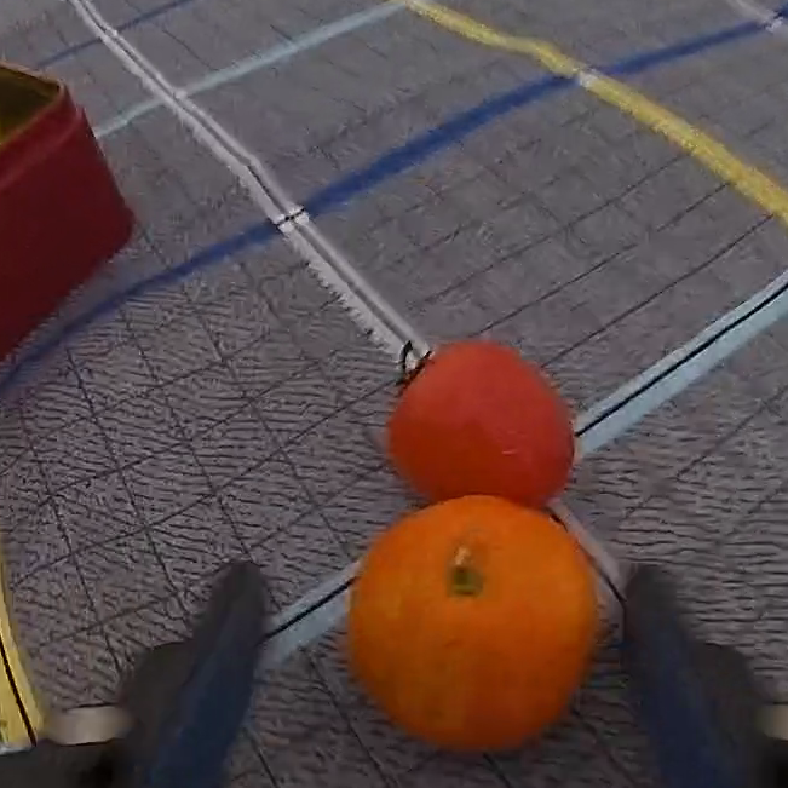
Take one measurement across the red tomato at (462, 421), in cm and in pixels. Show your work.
Physical span ≈ 3.3 cm
Edges: (389, 417), (572, 427)
Span in pixels = sqrt((572 - 389)^2 + (427 - 417)^2) = 183 px
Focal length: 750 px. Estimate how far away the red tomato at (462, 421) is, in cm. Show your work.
Distance = focal length * physical span / span in pixels = 750 * 3.3 / 183 = 13.5 cm
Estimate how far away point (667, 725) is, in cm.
8.6
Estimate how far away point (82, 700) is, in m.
0.125
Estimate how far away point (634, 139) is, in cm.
21.2
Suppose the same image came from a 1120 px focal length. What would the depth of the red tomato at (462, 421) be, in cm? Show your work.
Distance = focal length * physical span / span in pixels = 1120 * 3.3 / 183 = 20.2 cm
